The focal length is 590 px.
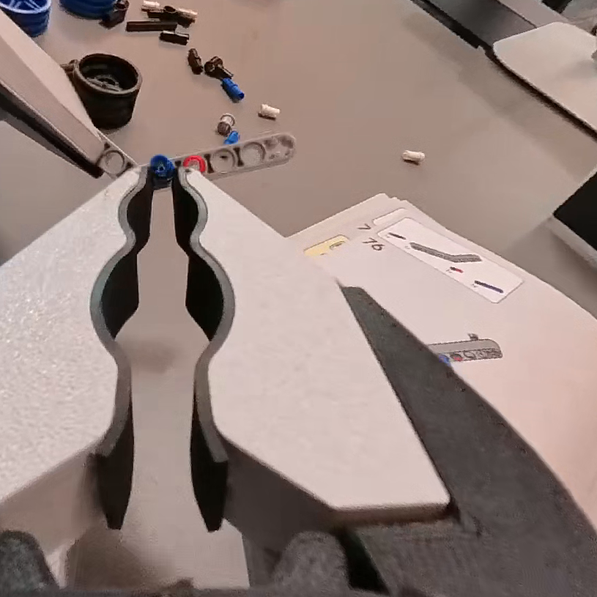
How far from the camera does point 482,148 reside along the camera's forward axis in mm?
373

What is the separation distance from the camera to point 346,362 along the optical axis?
0.086m

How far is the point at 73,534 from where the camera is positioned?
0.074 meters

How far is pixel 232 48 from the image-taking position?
1.075ft

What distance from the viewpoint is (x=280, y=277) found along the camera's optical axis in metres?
0.099

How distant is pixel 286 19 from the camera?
14.79 inches

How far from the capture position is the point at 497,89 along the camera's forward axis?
431 mm

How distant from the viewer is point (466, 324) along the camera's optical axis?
0.794 ft

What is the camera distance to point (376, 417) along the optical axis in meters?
0.080

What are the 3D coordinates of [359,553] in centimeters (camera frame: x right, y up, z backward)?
(0.5, -2.5, -6.7)
